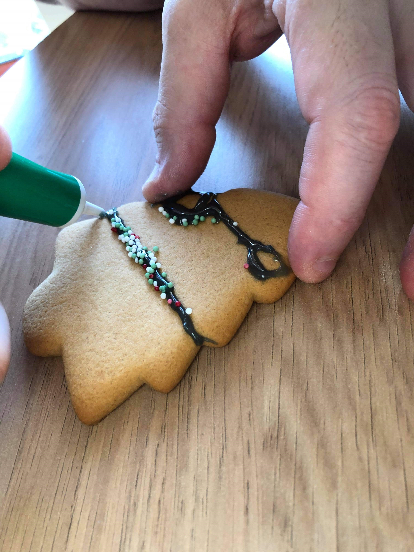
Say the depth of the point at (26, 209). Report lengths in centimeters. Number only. 14.8
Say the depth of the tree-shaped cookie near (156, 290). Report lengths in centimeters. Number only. 15.4
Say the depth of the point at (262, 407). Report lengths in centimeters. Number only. 14.4
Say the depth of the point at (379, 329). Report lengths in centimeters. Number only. 15.1
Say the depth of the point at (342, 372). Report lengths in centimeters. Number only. 14.6
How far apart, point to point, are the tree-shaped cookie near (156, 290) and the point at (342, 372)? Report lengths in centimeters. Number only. 5.4
